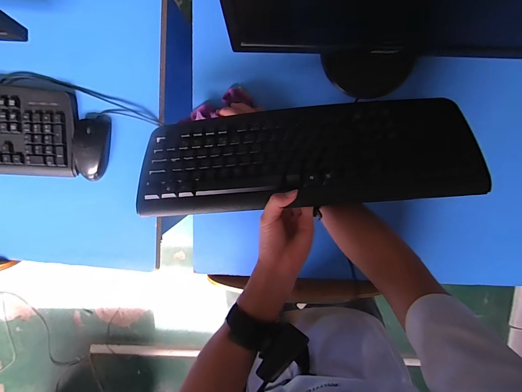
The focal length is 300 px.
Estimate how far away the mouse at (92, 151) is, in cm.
54.7
